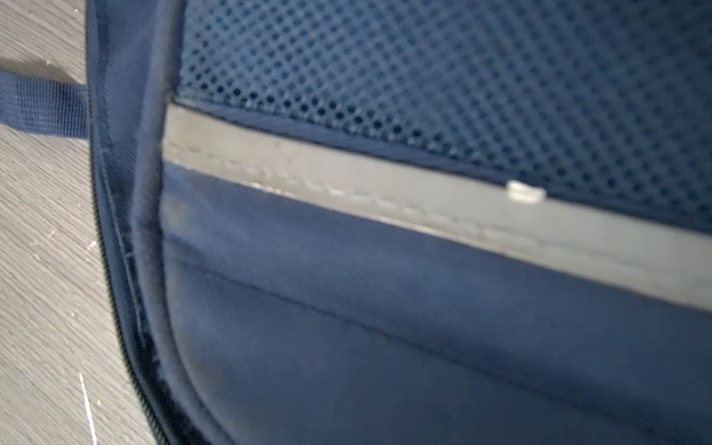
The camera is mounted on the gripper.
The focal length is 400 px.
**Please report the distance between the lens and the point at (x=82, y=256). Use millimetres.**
Estimated at 166 mm.

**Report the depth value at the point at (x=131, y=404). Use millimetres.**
171 mm, roughly.

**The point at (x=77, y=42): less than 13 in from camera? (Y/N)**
Y

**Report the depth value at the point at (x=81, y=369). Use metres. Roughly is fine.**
That's 0.17 m.

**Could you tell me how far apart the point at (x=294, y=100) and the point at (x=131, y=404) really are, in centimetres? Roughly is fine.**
About 18 cm, straight-line.

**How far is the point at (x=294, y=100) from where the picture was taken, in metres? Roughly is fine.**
Somewhere near 0.06 m.

